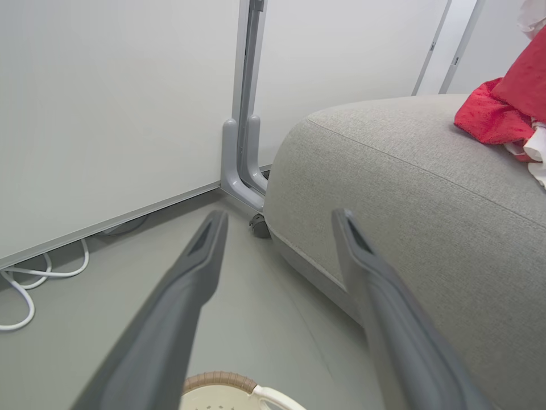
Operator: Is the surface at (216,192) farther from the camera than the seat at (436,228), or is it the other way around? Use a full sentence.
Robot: Comparing how far the surface at (216,192) and the seat at (436,228) are from the camera, the farther is the surface at (216,192).
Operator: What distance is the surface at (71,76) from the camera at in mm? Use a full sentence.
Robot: In camera coordinates, the surface at (71,76) has a depth of 400 mm.
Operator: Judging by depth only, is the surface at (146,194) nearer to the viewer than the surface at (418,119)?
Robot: no
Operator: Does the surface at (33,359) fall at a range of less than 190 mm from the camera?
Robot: no
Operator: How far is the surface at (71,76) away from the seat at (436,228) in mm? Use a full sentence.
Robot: The estimated distance from the seat at (436,228) to the surface at (71,76) is 531 mm.
